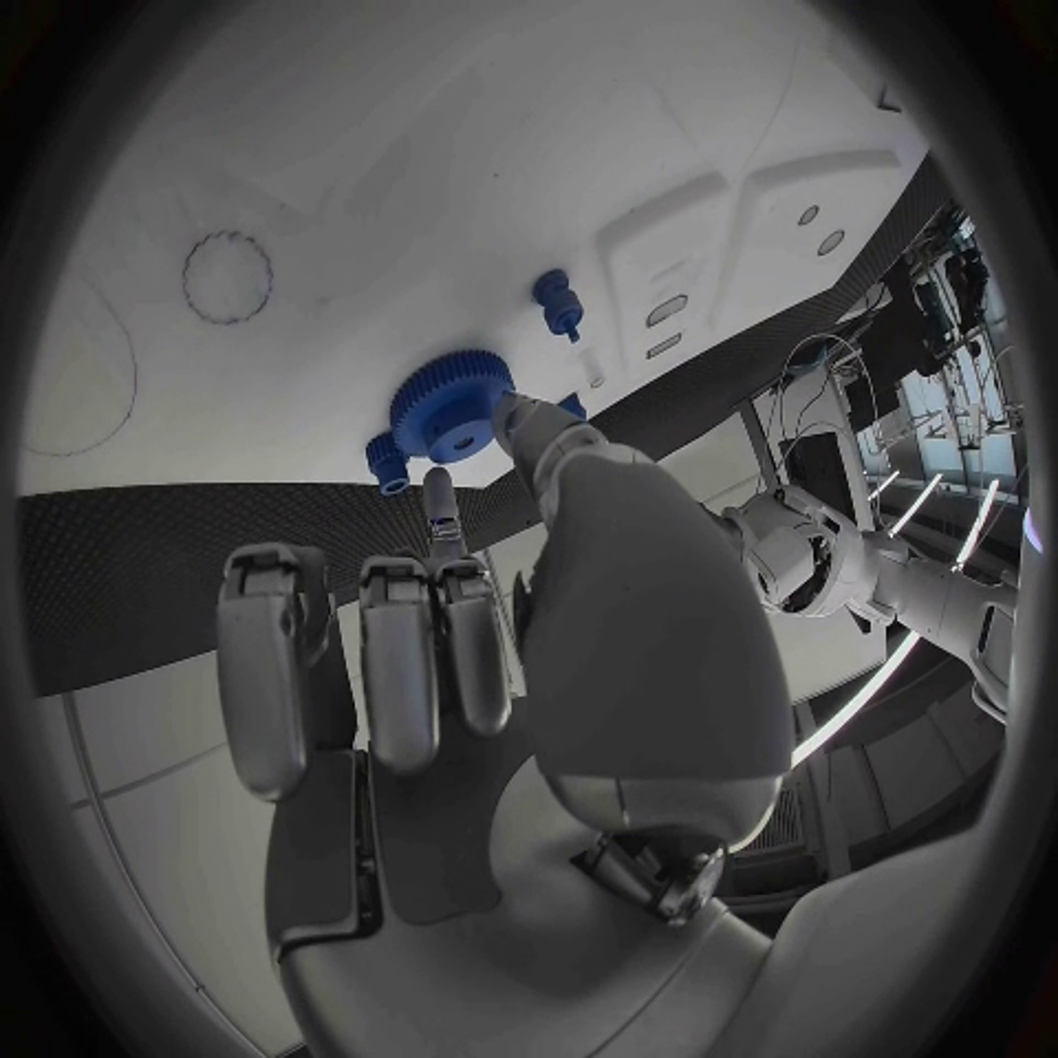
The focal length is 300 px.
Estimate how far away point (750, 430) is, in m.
0.711
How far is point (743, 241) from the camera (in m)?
0.094
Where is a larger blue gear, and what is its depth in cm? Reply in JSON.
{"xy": [441, 413], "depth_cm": 12.8}
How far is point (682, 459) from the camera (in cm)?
127.4
